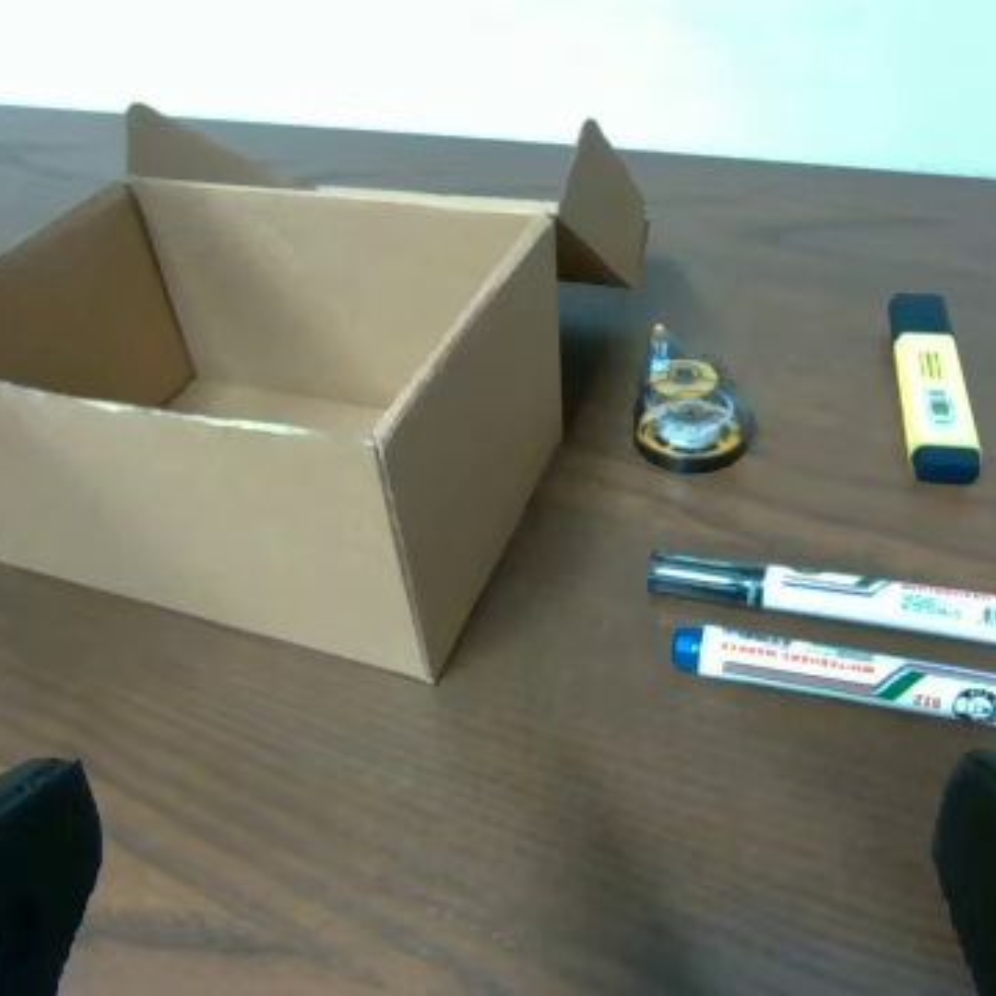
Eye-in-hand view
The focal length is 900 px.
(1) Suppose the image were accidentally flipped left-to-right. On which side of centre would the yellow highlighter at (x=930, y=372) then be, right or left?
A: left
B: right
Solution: A
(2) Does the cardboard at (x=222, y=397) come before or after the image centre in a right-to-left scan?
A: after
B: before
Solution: A
